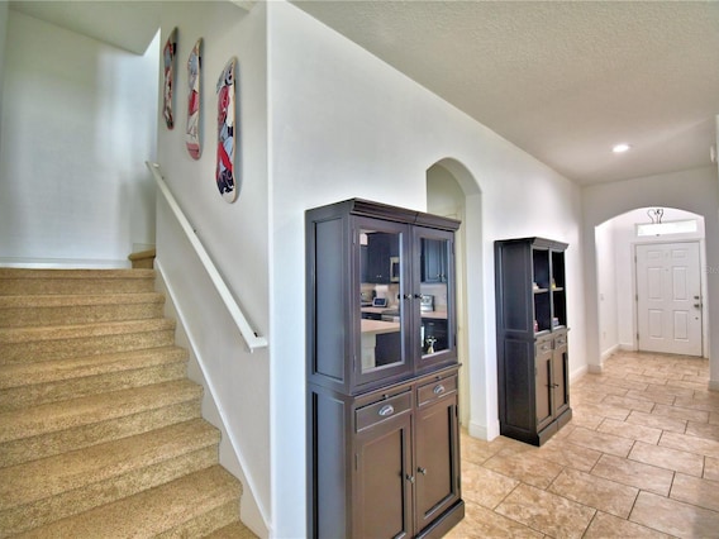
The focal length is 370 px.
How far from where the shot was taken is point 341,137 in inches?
85.8

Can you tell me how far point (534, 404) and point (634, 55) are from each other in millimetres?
2734

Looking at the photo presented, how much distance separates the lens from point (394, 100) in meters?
2.56

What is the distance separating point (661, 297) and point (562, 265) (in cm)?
433

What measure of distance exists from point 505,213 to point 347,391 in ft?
9.42

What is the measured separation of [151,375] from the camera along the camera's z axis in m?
2.42

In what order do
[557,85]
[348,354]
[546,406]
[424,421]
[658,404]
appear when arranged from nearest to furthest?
[348,354] → [424,421] → [557,85] → [546,406] → [658,404]

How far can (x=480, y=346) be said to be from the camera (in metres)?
3.48

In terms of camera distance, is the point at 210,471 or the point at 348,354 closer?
the point at 348,354

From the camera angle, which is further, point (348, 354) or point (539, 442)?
point (539, 442)

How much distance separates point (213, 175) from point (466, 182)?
223 centimetres

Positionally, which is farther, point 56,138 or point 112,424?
point 56,138

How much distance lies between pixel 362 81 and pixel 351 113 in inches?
10.1

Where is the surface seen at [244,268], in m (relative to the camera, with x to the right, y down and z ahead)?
(-0.63, 0.00, 2.01)

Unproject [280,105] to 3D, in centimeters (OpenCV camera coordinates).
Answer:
(-41, -84, 189)

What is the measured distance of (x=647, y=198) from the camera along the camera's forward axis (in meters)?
5.33

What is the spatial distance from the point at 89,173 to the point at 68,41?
4.37 ft

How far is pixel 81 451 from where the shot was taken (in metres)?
1.92

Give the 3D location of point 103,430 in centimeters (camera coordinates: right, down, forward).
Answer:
(-142, 89, 199)

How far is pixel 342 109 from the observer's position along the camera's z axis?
220 centimetres

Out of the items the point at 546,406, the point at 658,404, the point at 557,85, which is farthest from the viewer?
the point at 658,404

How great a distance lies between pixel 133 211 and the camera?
4.03 metres

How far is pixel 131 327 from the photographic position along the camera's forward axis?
102 inches
